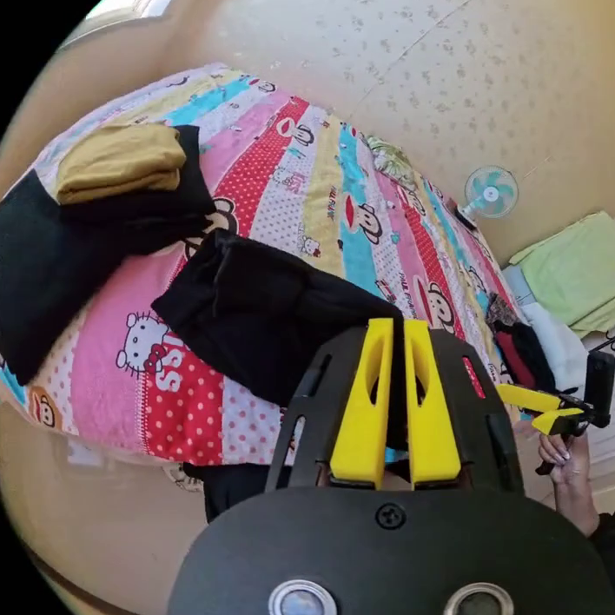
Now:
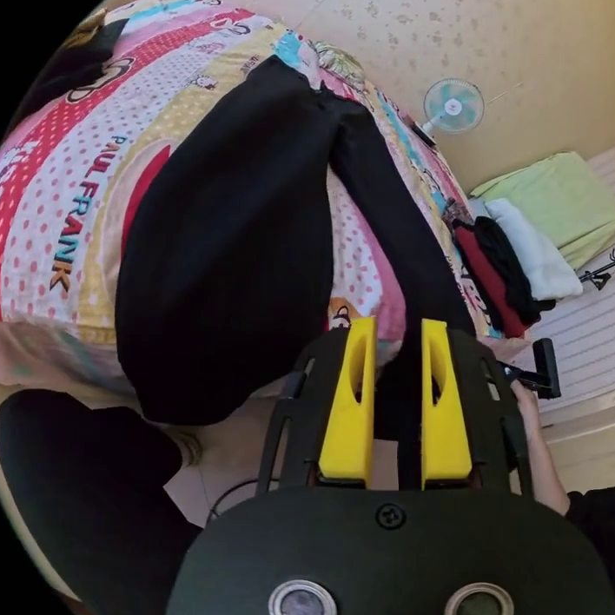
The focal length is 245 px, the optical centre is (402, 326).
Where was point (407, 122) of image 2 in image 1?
[451, 207]
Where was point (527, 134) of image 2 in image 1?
[558, 201]
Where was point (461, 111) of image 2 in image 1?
[498, 197]
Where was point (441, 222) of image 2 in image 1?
[485, 326]
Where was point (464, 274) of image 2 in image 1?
[503, 371]
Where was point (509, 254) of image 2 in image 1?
[539, 355]
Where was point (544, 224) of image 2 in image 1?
[578, 288]
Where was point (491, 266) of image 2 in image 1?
[524, 364]
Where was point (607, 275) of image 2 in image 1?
out of view
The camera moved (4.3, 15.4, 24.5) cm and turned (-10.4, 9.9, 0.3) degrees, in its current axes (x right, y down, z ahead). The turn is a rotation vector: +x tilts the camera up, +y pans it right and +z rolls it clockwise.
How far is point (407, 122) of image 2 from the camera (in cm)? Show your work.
In image 1: (451, 207)
Lens distortion: too large to triangulate
Estimated depth ≈ 119.2 cm
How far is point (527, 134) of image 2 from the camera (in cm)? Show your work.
In image 1: (558, 201)
Lens distortion: too large to triangulate
Estimated depth ≈ 149.5 cm
